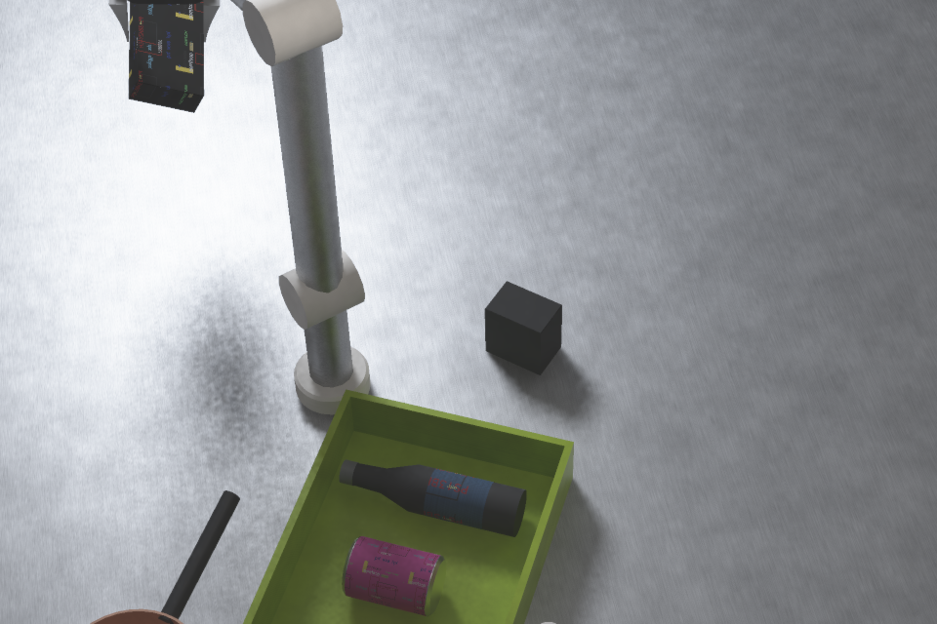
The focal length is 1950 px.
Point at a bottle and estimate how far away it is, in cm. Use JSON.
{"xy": [443, 494], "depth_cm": 239.1}
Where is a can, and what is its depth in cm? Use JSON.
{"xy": [393, 575], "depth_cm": 230.0}
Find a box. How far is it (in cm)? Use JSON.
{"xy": [523, 328], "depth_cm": 253.0}
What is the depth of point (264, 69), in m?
2.988
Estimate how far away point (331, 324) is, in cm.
244.2
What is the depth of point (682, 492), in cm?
245.7
